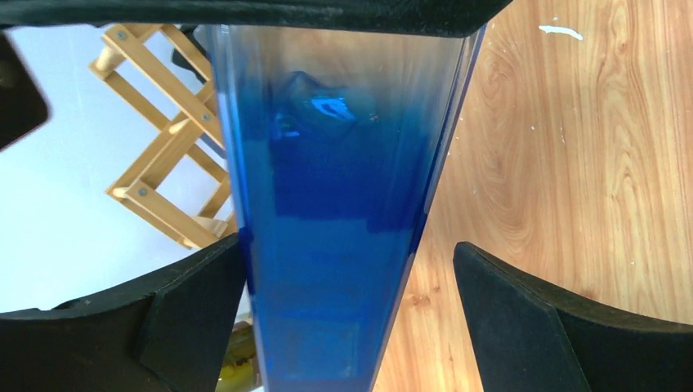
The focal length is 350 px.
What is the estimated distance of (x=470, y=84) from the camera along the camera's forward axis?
1.068 feet

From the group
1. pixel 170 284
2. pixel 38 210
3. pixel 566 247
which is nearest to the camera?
pixel 170 284

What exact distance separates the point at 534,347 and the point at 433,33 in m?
0.07

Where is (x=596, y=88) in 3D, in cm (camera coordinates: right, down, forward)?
(17.7, -8.1, 25.3)

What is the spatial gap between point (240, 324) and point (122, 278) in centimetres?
32.4

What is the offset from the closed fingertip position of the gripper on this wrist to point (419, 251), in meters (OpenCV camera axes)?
(0.075, 0.039, 0.242)

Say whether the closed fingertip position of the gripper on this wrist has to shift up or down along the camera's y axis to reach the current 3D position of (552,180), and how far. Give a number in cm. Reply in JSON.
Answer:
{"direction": "up", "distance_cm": 3.4}

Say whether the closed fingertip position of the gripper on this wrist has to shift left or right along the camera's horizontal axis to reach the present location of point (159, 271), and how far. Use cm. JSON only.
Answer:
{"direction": "left", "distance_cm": 5.4}

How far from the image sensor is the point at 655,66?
229mm

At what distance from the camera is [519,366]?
9.0cm

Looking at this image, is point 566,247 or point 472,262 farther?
point 566,247

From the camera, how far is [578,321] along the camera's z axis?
2.68 inches

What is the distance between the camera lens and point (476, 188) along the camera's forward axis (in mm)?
332

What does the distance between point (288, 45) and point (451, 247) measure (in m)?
0.32

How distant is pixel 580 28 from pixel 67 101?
69.3 cm

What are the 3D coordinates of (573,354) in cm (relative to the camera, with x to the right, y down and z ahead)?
(4.4, 3.1, 6.9)

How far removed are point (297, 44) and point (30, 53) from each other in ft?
2.27

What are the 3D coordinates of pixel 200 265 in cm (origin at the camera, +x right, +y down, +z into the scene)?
(-4.5, 1.9, 10.4)

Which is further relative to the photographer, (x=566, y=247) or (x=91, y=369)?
(x=566, y=247)

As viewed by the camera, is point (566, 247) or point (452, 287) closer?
point (566, 247)

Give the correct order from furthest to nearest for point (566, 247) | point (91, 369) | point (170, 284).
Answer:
1. point (566, 247)
2. point (170, 284)
3. point (91, 369)

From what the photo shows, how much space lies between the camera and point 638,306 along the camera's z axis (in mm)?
251

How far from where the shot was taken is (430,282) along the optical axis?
38.6 centimetres

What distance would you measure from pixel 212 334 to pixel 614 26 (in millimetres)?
308

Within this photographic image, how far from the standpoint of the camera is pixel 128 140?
0.61 meters

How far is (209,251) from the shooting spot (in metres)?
0.12

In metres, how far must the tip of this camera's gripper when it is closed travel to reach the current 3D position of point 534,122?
0.22
